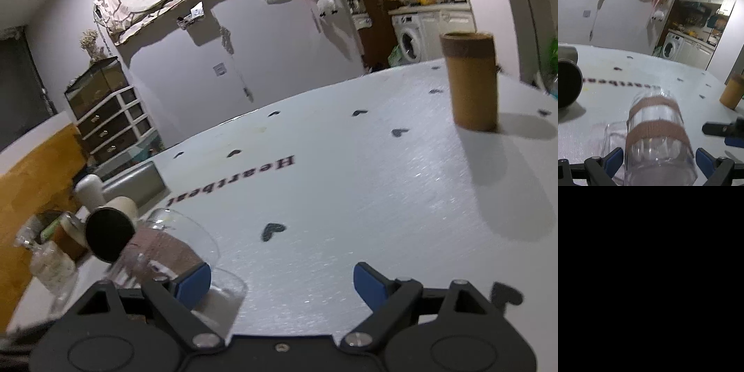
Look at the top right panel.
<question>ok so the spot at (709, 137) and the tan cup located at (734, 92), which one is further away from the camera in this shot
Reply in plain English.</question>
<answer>Ranking the spot at (709, 137) and the tan cup located at (734, 92) by depth, the farther comes out as the tan cup located at (734, 92).</answer>
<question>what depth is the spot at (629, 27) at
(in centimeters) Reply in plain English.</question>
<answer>The distance from the camera to the spot at (629, 27) is 119.0 cm.</answer>
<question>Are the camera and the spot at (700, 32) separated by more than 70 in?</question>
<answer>yes</answer>
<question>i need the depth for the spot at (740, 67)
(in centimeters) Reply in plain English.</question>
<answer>The distance from the camera to the spot at (740, 67) is 175.1 cm.</answer>
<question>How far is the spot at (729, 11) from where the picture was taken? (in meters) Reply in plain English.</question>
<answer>Measured from the camera, the spot at (729, 11) is 1.787 m away.</answer>
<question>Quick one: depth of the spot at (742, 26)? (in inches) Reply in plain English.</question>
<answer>The distance from the camera to the spot at (742, 26) is 62.6 in.</answer>
